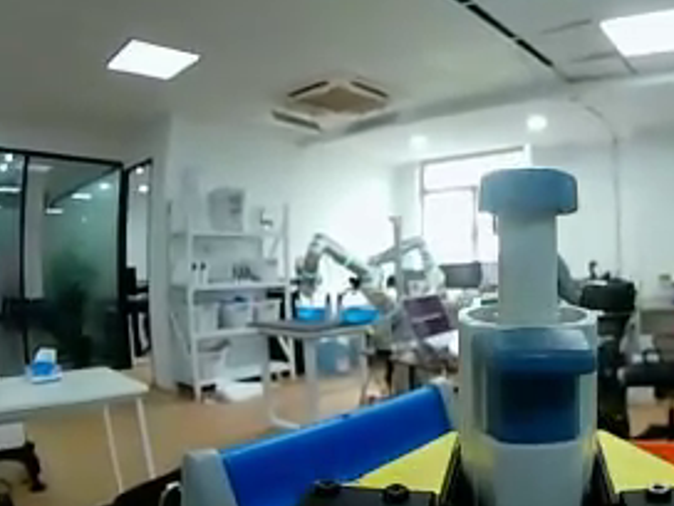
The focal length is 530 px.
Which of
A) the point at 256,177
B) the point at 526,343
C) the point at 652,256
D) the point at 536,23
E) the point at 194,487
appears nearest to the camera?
the point at 526,343

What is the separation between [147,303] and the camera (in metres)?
5.71

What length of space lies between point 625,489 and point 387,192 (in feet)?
22.11

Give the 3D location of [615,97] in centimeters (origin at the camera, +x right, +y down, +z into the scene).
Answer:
(228.0, -134.0, 384.7)

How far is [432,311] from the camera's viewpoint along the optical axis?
103.58 inches

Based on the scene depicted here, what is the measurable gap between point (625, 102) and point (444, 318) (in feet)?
9.21

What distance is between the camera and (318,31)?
326.0 centimetres

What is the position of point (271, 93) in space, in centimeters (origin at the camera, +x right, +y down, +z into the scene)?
(-63.5, -135.8, 447.0)

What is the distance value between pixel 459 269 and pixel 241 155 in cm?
289.4

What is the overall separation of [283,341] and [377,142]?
2.35 metres

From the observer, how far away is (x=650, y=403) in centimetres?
322.7

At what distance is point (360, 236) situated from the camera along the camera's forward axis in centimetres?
637.0

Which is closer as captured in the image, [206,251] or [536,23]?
[536,23]

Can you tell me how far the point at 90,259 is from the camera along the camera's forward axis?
5622 mm

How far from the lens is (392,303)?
3.13m

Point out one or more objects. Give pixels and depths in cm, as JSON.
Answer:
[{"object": "pipette", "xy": [524, 467], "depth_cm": 7.5}]

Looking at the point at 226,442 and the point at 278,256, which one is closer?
the point at 226,442

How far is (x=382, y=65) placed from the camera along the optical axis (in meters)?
3.80
